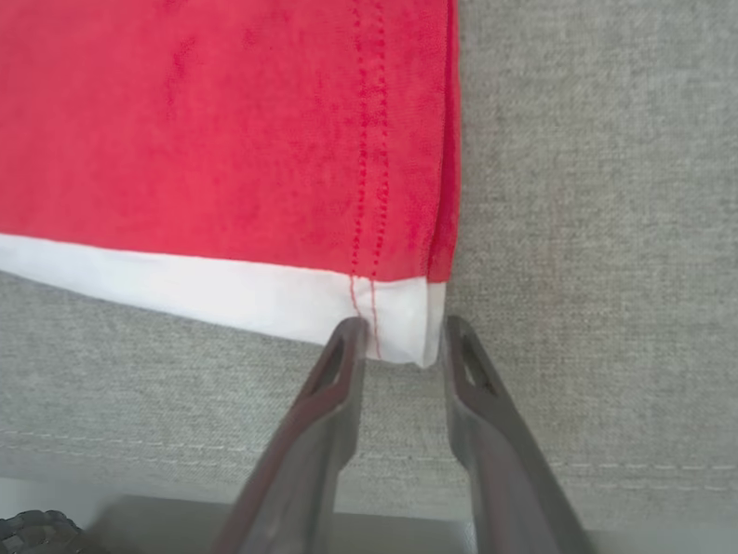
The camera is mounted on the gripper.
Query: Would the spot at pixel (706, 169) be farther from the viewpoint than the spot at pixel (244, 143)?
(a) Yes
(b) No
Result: b
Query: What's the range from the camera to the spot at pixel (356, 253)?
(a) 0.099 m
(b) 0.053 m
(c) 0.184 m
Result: a
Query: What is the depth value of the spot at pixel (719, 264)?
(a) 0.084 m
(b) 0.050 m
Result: a
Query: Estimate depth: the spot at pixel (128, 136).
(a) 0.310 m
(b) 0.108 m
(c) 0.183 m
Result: b
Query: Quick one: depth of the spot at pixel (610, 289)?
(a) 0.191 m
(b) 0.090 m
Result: b
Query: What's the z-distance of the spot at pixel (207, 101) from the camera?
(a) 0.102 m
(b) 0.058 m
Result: a
